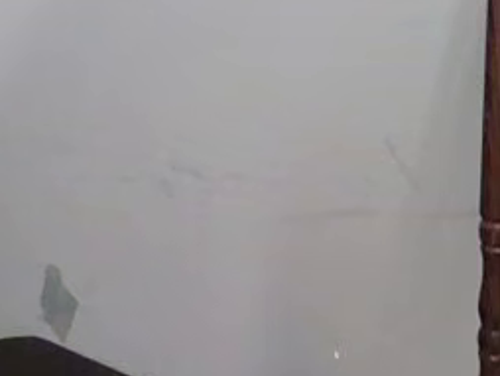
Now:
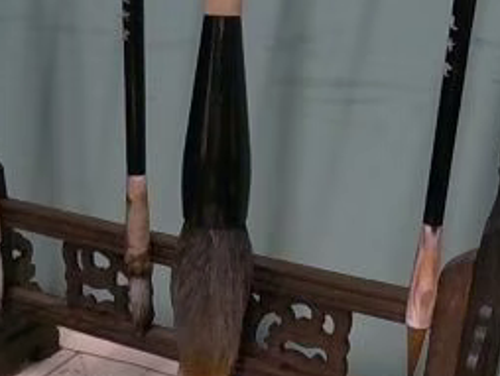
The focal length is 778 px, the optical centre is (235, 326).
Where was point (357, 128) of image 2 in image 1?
out of view
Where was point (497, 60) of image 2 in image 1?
out of view
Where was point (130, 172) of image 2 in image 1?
out of view
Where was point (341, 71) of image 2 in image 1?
out of view
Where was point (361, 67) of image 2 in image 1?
out of view
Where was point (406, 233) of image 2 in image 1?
out of view
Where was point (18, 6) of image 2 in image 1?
out of view
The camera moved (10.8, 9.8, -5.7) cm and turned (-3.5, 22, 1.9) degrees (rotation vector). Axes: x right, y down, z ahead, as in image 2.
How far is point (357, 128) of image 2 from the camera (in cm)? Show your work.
Same point in image 1: out of view, so can't triangulate
Depth by eye ≈ 38.1 cm
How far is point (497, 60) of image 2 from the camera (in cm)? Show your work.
Same point in image 1: out of view, so can't triangulate
Depth by eye ≈ 34.2 cm
